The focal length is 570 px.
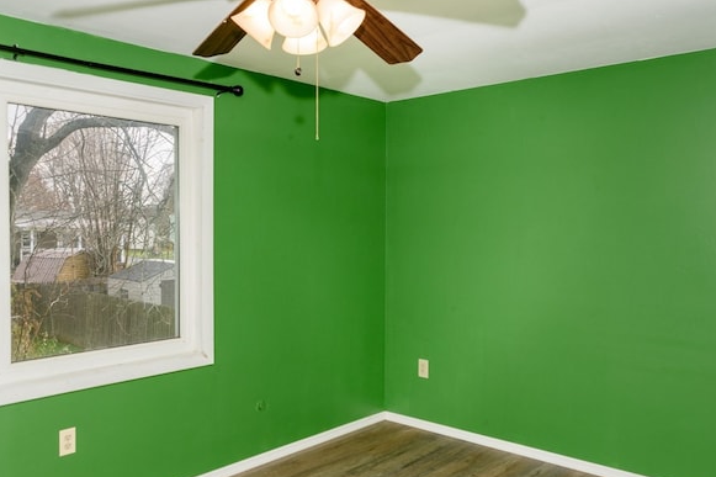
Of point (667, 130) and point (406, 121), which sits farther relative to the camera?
point (406, 121)

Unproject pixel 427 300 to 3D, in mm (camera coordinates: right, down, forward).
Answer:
(483, 431, 4000)

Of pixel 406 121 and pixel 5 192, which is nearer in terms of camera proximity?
pixel 5 192

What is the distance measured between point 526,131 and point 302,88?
55.9 inches

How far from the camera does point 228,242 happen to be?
3.25m

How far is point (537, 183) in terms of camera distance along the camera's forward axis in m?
3.46

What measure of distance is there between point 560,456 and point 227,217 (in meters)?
2.39

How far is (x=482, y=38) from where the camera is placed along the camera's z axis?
2772 mm

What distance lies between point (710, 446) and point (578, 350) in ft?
2.56

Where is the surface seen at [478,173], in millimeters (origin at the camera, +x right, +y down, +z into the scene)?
(790, -427, 3737)

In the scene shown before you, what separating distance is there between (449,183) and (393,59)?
5.81 feet

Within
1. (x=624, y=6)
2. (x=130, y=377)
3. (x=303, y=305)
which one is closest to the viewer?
(x=624, y=6)

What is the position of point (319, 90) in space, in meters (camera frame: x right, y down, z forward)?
(-0.25, -0.96, 3.74)

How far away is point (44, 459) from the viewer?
258 centimetres

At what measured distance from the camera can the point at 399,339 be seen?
4.14m

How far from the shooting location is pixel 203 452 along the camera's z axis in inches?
123

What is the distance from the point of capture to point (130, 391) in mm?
2849

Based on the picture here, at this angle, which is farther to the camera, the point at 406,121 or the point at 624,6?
the point at 406,121

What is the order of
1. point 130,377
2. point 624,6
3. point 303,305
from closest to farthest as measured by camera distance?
point 624,6 < point 130,377 < point 303,305

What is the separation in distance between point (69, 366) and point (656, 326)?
2974mm

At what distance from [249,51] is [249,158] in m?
0.64

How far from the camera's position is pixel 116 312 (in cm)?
295

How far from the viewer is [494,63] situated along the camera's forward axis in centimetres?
318
